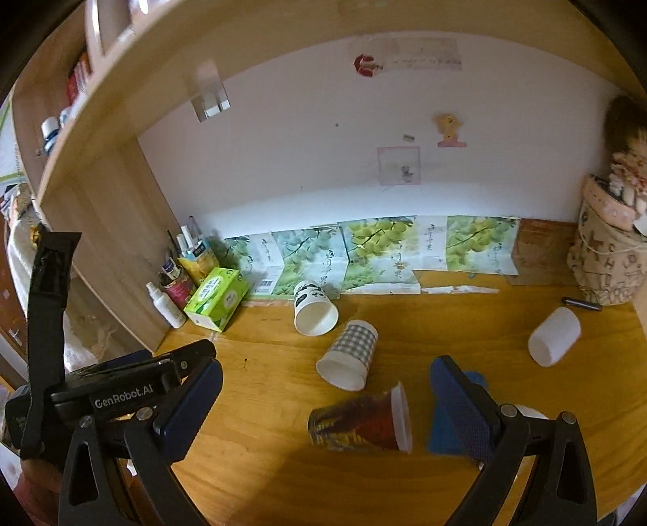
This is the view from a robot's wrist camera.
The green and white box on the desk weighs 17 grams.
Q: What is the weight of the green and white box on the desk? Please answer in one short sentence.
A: The green and white box weighs 17 grams.
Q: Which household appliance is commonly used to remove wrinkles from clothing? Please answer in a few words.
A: A clothes iron
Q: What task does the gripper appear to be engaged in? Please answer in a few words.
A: Handling or arranging cups
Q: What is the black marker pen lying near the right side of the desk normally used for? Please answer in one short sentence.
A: It is normally used for writing or drawing.
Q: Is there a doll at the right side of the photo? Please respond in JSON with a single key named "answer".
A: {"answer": "yes"}
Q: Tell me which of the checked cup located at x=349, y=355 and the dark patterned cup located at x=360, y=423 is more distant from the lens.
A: The checked cup sits farther back.
